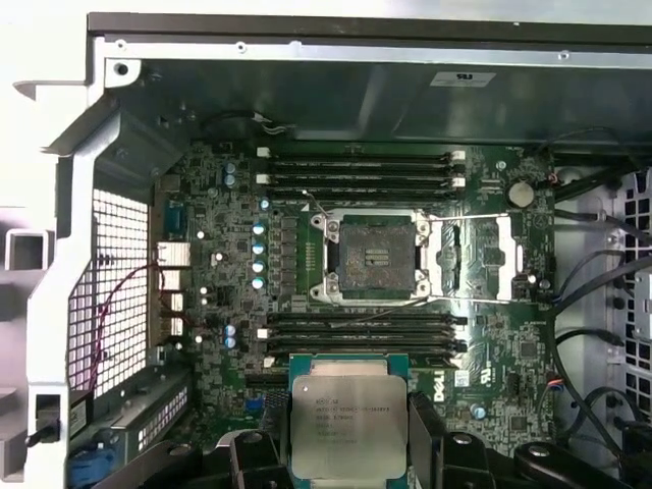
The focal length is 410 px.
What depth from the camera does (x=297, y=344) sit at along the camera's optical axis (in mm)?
309

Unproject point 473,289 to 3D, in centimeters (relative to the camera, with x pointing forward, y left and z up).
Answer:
(31.8, -11.8, -3.2)

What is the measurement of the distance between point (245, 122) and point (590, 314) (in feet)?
1.04

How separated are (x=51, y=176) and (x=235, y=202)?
0.15m

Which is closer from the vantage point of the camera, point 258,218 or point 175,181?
point 175,181

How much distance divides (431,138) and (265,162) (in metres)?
0.13

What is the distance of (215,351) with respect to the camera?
0.31 m

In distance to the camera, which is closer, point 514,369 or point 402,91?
point 402,91

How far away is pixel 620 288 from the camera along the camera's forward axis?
1.083ft

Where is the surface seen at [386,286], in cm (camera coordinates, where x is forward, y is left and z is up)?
(31.4, -4.8, -2.9)

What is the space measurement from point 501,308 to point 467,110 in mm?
158

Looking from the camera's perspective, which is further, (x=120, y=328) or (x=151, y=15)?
(x=120, y=328)

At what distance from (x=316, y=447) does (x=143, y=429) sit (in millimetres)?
123

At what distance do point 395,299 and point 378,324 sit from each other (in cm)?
2.4

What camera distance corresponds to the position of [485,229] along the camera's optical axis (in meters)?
0.32

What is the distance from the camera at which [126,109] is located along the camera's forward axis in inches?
7.33

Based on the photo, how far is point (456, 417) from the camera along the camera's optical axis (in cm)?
31.5

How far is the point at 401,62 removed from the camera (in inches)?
6.68

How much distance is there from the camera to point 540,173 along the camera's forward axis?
1.054 feet

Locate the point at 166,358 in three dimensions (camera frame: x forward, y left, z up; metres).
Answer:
(0.296, 0.116, -0.081)

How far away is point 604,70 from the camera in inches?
6.87

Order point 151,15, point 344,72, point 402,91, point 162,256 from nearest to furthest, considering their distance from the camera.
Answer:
point 151,15, point 344,72, point 402,91, point 162,256

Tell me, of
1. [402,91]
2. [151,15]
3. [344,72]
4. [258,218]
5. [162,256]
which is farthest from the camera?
[258,218]
